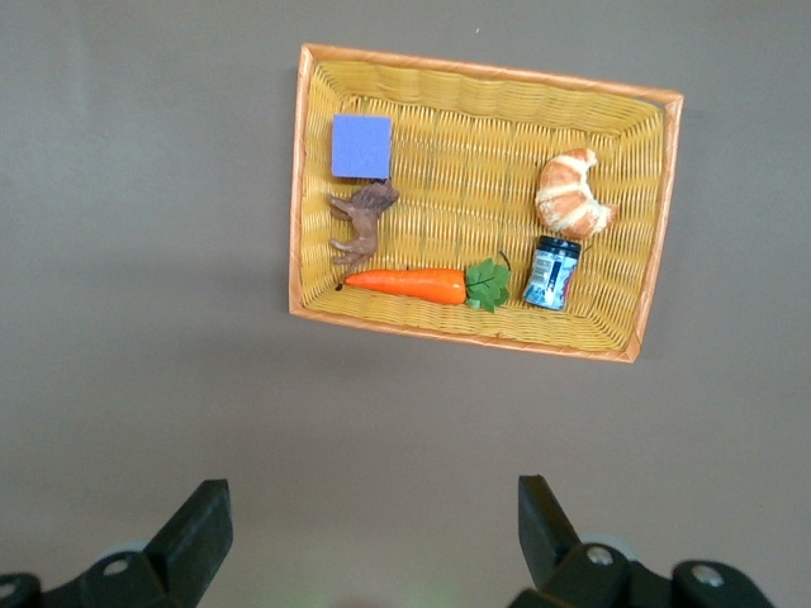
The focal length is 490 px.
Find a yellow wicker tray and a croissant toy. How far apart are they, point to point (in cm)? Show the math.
Yellow wicker tray: at (477, 129), depth ≈ 56.1 cm
Croissant toy: at (567, 205), depth ≈ 52.8 cm
Difference in the image plane ≈ 13.2 cm
Depth difference = 56.1 - 52.8 = 3.3 cm
Total distance = √(difference in the image plane² + depth difference²) = √(13.2² + 3.3²) = 13.6 cm
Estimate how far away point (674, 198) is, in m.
0.57
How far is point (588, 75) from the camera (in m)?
0.55
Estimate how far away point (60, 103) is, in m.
0.57
